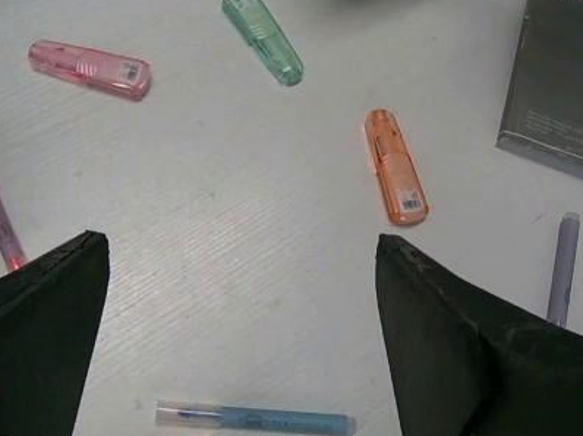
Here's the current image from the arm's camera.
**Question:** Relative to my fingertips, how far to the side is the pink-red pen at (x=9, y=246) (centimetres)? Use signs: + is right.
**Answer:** -15.1

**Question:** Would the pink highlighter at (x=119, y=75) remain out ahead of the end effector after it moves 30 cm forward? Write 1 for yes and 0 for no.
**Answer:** 0

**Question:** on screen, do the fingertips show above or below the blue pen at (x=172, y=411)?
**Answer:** above

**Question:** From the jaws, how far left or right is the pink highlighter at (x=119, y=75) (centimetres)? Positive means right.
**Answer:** -9.4

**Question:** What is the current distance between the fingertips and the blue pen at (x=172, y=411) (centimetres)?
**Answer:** 22.8

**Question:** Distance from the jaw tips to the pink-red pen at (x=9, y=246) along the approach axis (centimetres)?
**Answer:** 11.2

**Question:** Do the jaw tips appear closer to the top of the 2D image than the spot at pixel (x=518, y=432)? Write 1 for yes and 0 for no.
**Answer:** 1

